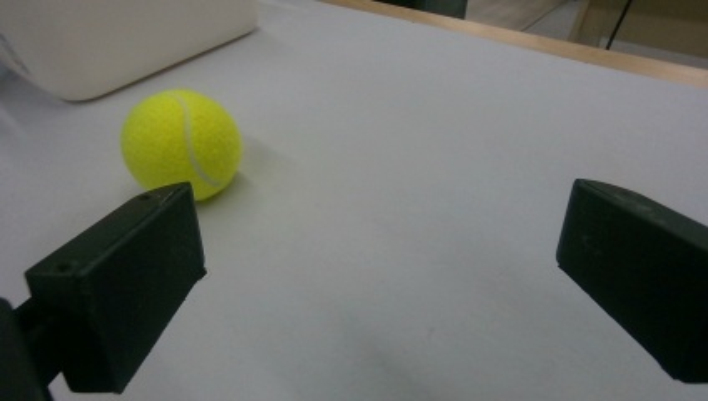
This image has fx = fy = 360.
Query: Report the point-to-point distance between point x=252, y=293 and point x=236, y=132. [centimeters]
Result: roughly 9.7 centimetres
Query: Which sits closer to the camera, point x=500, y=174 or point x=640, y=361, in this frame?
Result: point x=640, y=361
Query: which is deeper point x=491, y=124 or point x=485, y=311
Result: point x=491, y=124
